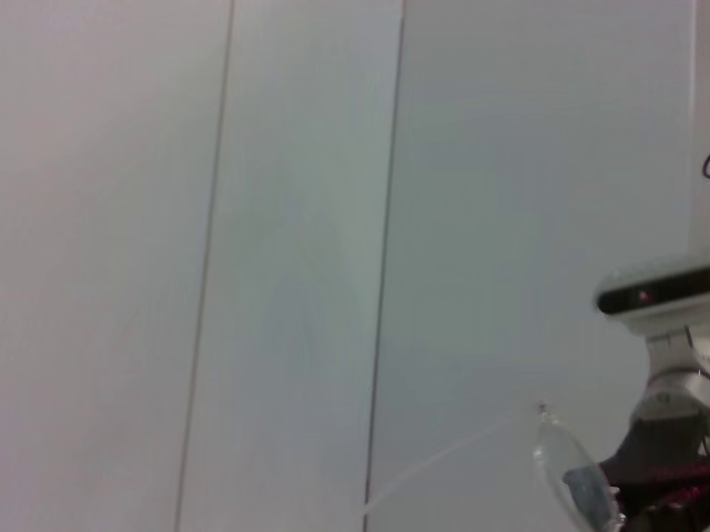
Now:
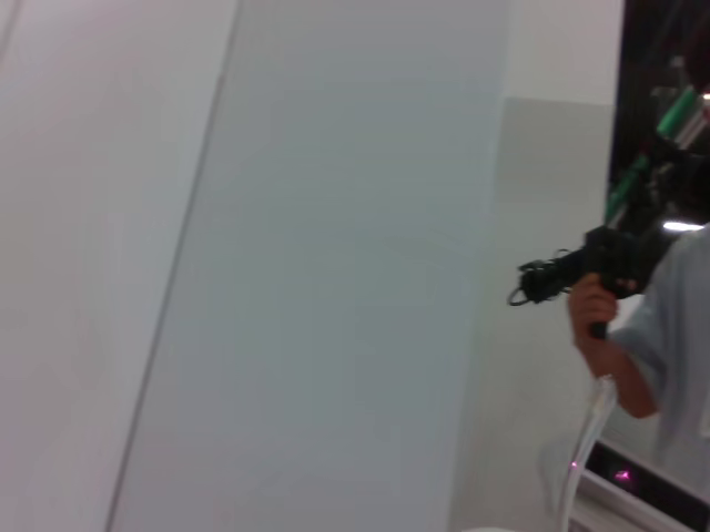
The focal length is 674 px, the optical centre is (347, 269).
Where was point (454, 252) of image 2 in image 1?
[665, 142]
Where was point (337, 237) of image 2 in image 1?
[539, 150]
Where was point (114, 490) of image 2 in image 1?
[374, 397]
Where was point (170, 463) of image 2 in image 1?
[415, 372]
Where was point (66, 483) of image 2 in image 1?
[336, 391]
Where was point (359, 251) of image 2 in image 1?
[563, 159]
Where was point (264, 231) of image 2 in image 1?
[467, 157]
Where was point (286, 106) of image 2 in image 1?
[472, 33]
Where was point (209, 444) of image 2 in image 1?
[446, 354]
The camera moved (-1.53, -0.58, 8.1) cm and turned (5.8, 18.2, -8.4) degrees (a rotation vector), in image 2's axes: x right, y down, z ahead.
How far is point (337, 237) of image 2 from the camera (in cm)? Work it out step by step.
Match in image 1: (539, 150)
Lens distortion: small
Without the rotation = (539, 150) rotated by (-5.8, -18.2, 8.4) degrees = (329, 235)
Shift in x = 329 - 337 = -8 px, too small to triangulate
Estimated depth ≈ 88.1 cm
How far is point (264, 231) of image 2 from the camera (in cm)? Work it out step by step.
Match in image 1: (467, 157)
Lens distortion: small
Without the rotation = (467, 157) rotated by (-5.8, -18.2, 8.4) degrees = (261, 230)
Shift in x = 261 - 264 = -3 px, too small to triangulate
Estimated depth ≈ 89.5 cm
